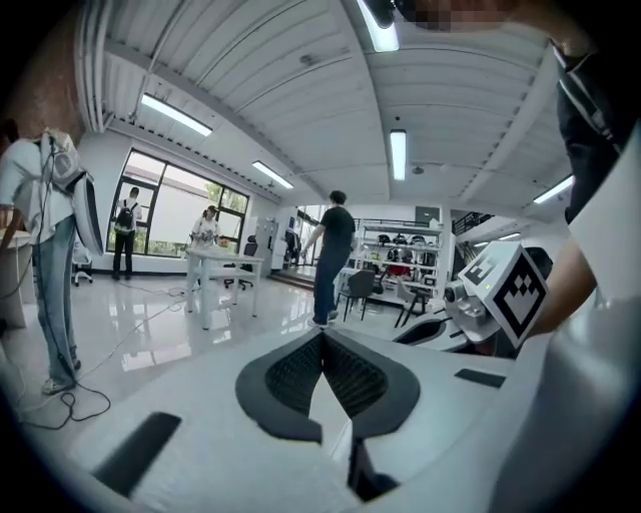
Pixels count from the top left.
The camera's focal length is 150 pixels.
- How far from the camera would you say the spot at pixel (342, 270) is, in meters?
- 2.854 m.
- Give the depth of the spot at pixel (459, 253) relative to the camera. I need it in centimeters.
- 618.6 cm.
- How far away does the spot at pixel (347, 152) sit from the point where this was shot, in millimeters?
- 2483 mm.
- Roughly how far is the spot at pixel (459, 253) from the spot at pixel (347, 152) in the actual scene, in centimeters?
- 783.7 cm.
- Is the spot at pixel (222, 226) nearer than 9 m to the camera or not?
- Yes.
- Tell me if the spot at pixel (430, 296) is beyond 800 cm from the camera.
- No.
